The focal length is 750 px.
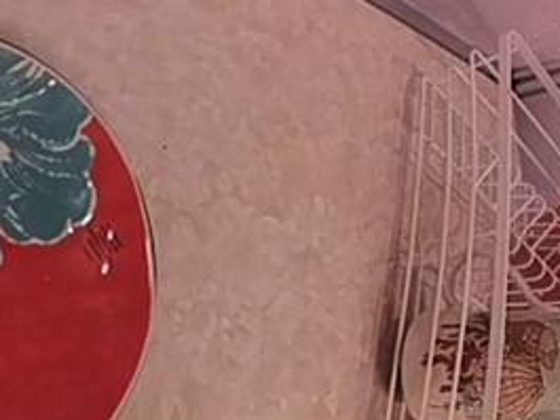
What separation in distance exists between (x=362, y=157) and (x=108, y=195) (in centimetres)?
28.1

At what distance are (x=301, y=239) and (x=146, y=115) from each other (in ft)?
0.491

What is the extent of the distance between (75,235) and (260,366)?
172 millimetres

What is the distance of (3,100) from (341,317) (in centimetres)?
30.5

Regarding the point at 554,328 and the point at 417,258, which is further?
the point at 417,258

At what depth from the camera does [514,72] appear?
0.929 meters

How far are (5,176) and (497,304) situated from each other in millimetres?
332

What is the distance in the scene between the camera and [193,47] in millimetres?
476

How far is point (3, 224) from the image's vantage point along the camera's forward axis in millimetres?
328

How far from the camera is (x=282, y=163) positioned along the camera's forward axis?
1.714 ft

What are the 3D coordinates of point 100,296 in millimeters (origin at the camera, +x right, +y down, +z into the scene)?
(-87, 42, 355)

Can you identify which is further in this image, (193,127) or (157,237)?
(193,127)

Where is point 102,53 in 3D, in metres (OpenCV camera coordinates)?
(-0.101, -0.091, 0.417)

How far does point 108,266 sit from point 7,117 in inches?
3.50

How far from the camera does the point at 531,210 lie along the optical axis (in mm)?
829

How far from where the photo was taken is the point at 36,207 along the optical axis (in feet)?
1.126

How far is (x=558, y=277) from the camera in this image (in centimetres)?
74.5

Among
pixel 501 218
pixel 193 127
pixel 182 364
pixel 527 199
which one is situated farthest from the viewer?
pixel 527 199

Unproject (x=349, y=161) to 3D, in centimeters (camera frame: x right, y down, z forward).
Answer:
(5.5, -3.8, 58.6)

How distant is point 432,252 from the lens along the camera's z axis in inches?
26.02

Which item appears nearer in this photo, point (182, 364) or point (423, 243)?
point (182, 364)

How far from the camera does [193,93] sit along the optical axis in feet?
1.538

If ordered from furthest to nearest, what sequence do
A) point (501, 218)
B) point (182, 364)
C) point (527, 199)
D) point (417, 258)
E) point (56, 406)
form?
point (527, 199), point (417, 258), point (501, 218), point (182, 364), point (56, 406)
